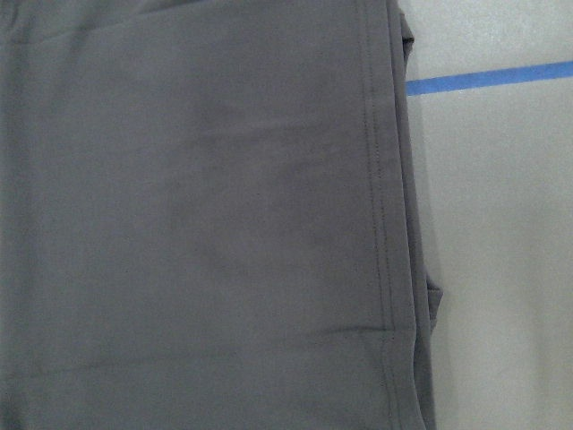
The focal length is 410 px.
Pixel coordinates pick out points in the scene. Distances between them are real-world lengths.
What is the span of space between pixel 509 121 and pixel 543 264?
0.300 feet

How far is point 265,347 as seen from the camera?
0.291 metres

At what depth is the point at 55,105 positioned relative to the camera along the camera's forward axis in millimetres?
355

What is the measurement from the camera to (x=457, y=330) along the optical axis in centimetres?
26.1

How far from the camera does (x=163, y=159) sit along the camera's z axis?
323 millimetres

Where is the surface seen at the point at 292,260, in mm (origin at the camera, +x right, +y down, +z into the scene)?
(3, 33, 290)

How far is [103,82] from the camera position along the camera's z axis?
0.344 m

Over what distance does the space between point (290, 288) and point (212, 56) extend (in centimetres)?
18.5

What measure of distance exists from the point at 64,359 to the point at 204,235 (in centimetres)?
15.8

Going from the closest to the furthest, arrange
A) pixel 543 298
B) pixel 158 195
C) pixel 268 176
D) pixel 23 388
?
pixel 543 298 → pixel 268 176 → pixel 158 195 → pixel 23 388

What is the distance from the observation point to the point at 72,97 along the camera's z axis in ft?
1.151

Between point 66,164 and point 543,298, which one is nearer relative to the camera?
point 543,298

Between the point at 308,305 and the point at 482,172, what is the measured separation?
0.469 feet

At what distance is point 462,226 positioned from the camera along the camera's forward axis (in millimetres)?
265

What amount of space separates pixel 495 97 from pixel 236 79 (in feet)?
0.591

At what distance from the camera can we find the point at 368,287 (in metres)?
0.274

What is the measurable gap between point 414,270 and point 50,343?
29.4 centimetres

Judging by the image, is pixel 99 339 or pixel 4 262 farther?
pixel 4 262

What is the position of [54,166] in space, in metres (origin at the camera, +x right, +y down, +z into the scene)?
(-0.198, -0.040, 0.351)

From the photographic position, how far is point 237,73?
0.313 m

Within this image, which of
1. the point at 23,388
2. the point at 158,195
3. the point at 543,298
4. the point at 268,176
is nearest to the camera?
the point at 543,298

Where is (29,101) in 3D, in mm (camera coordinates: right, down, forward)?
(-227, -98, 362)

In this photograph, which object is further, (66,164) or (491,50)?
(66,164)
